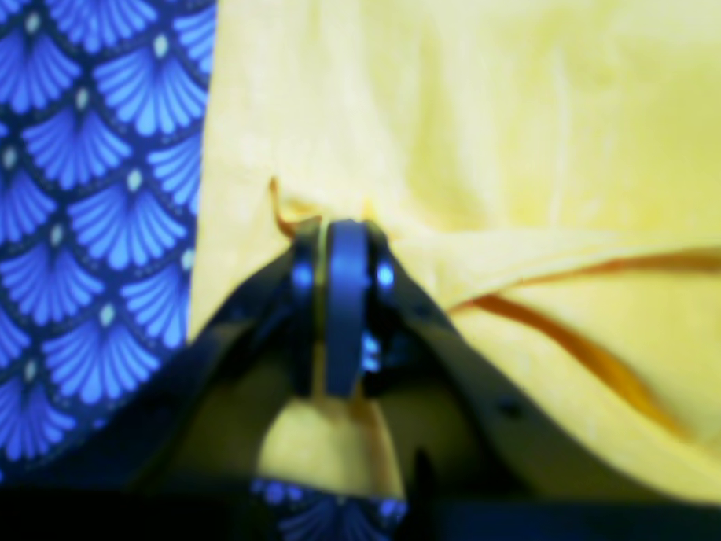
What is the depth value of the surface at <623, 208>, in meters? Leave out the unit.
0.130
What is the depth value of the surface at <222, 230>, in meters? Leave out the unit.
0.121
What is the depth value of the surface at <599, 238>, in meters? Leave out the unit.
0.127
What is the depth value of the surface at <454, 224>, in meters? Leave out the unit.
0.126
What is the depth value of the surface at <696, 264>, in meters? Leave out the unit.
0.130
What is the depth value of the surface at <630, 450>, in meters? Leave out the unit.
0.127
